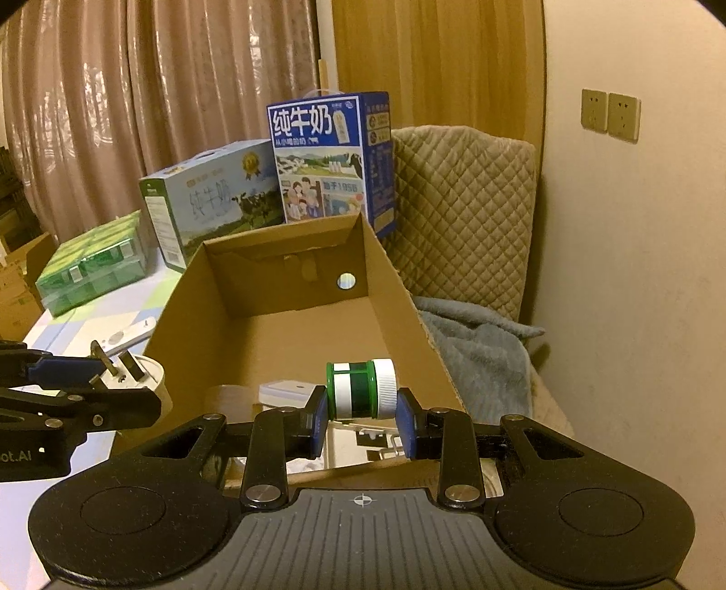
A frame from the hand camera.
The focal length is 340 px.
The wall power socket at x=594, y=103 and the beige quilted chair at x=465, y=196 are 37.3 cm apart.
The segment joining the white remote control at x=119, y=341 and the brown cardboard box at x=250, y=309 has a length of 22.6 cm.
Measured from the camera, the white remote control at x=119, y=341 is 42.8 cm away.
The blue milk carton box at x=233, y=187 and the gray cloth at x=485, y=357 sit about 61.7 cm from each other.
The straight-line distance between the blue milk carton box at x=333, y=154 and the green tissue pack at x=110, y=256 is 48.9 cm.
